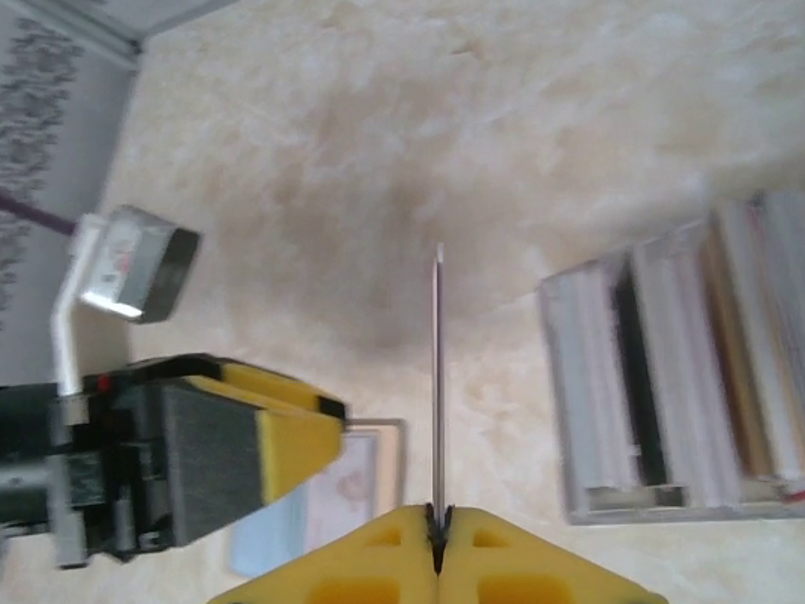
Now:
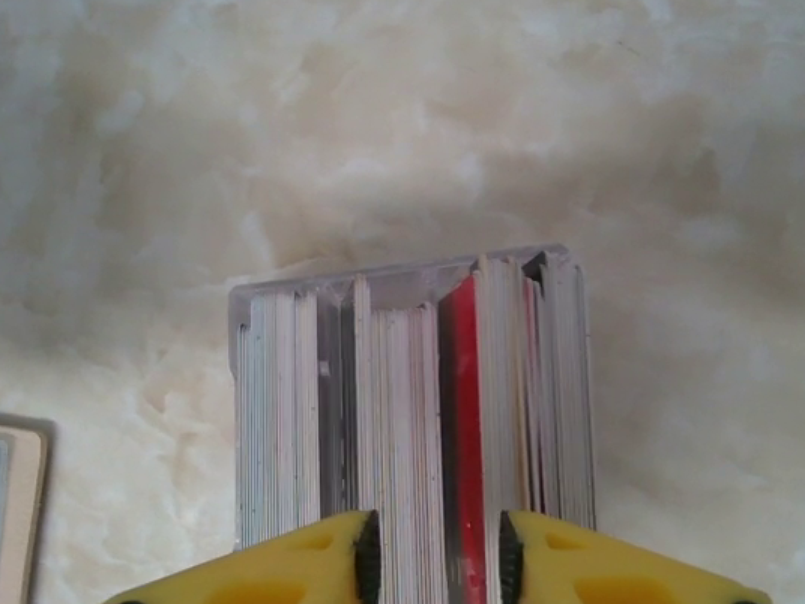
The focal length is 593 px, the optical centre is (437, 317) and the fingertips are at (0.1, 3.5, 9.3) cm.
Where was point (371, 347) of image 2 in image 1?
[650, 286]
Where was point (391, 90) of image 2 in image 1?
[624, 145]
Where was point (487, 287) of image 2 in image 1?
[727, 218]
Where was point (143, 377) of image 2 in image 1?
[465, 378]
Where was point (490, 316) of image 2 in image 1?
[734, 238]
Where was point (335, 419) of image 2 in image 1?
[629, 359]
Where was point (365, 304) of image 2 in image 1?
[642, 259]
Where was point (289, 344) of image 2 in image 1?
[588, 305]
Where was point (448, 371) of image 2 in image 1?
[711, 296]
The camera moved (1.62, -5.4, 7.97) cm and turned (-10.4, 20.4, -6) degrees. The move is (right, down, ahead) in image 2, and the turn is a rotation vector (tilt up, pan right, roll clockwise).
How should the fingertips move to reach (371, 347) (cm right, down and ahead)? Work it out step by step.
Same point in image 1: (650, 286)
Lens distortion: small
Without the rotation = (650, 286) rotated by (10.4, -20.4, 6) degrees = (440, 191)
Disparity in y = 191 - 347 = -156 px
Pixels from centre = 191 - 317 = -126 px
Depth = (focal length * move down - pixels from centre * move ahead) / disparity = (593 * (-5.4) - (-126) * 7.97) / (-156) = (-3202.2 - (-1004.22)) / (-156) = -2197.98 / (-156) = 14.1 cm
Right of the camera = (x - centre x) * depth / focal length = (371 - 437) * 14.1 / 593 = -1.6 cm
Down from the camera = (y - centre y) * depth / focal length = (347 - 317) * 14.1 / 593 = 0.7 cm
Offset = (right, down, depth) - fingertips = (-1.6, 0.7, 14.1) - (0.1, 3.5, 9.3) = (-1.7, -2.8, 4.8) cm
If I closed now, would that point be between the fingertips? no
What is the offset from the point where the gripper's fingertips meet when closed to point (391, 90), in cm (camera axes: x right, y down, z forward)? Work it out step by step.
Same point in image 1: (624, 145)
Lens distortion: small
Without the rotation = (624, 145) rotated by (10.4, -20.4, 6) degrees = (435, 43)
Disparity in y = 43 - 90 = -47 px
Pixels from centre = 43 - 317 = -274 px
Depth = (focal length * move down - pixels from centre * move ahead) / disparity = (593 * (-5.4) - (-274) * 7.97) / (-47) = (-3202.2 - (-2183.78)) / (-47) = -1018.42 / (-47) = 21.7 cm
Right of the camera = (x - centre x) * depth / focal length = (391 - 437) * 21.7 / 593 = -1.7 cm
Down from the camera = (y - centre y) * depth / focal length = (90 - 317) * 21.7 / 593 = -8.3 cm
Offset = (right, down, depth) - fingertips = (-1.7, -8.3, 21.7) - (0.1, 3.5, 9.3) = (-1.8, -11.8, 12.4) cm
If I closed now, would that point be between the fingertips? no
